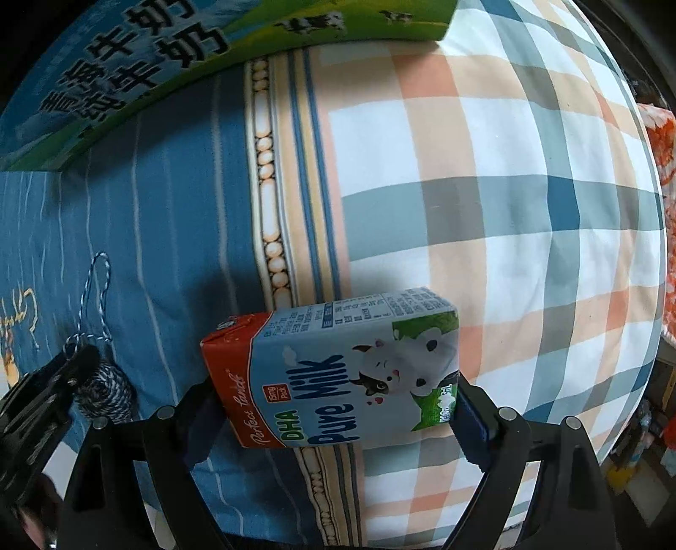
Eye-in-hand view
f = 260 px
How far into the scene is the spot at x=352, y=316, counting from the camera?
Roughly 8.7 centimetres
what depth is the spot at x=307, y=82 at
Roughly 11.0 centimetres
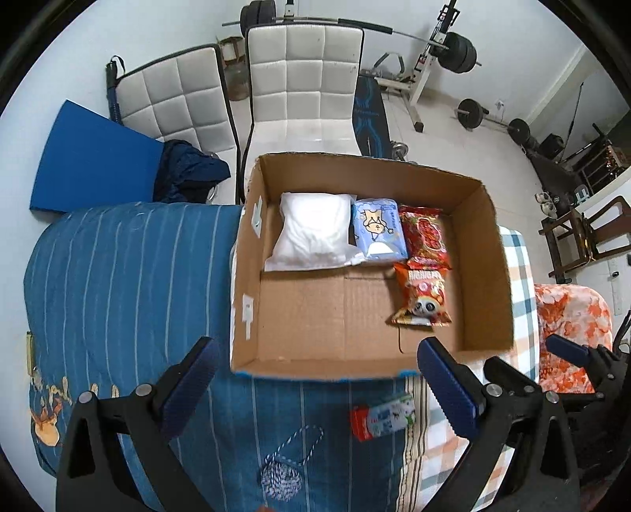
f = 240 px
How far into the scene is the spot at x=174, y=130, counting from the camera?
Roughly 62.5 centimetres
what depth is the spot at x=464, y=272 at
Roughly 33.6 centimetres
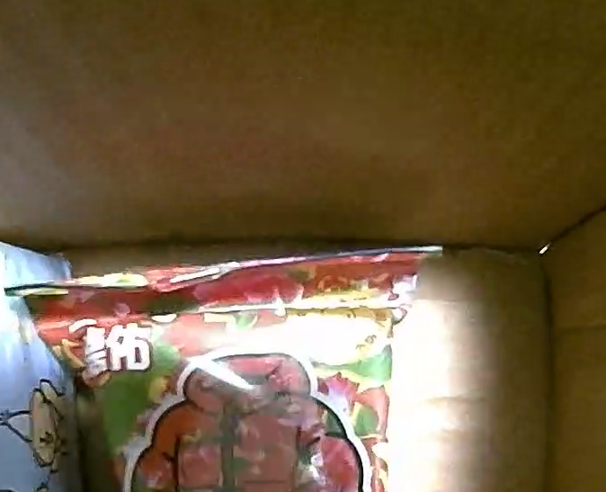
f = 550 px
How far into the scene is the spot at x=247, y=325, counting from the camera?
Roughly 9.3 centimetres
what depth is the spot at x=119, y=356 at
Roughly 9.2 centimetres
